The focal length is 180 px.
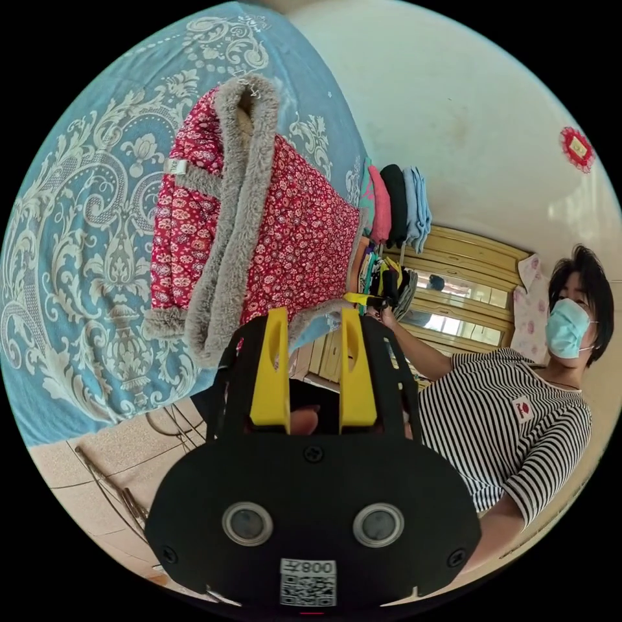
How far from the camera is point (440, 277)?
166.5cm

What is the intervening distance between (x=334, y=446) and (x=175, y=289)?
238 millimetres

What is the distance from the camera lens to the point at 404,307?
125.8cm

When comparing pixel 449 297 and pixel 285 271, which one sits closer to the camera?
pixel 285 271

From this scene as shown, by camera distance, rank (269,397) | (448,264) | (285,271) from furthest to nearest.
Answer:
(448,264)
(285,271)
(269,397)

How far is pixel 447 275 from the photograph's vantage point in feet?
5.33

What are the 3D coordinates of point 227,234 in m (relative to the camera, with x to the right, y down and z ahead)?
(-0.107, -0.103, 0.198)

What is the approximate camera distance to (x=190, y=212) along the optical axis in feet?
0.54

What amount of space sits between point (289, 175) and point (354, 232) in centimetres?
37.6

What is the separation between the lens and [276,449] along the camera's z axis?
48 mm

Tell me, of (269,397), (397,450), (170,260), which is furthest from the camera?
(170,260)

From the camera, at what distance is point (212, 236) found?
200 mm

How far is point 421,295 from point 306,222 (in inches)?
74.33

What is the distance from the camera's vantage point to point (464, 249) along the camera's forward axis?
4.891ft

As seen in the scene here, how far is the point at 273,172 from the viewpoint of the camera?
198 mm

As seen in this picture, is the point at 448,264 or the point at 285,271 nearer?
the point at 285,271

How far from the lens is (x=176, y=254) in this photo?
17.2cm

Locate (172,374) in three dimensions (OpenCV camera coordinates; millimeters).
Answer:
(-222, 88, 227)

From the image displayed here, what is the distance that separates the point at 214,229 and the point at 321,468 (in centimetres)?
25.9

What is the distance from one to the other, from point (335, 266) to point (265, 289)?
280 mm

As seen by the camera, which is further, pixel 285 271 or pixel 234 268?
pixel 285 271

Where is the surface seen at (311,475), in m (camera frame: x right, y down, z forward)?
(-0.001, 0.046, 0.042)

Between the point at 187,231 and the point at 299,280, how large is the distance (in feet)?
0.76
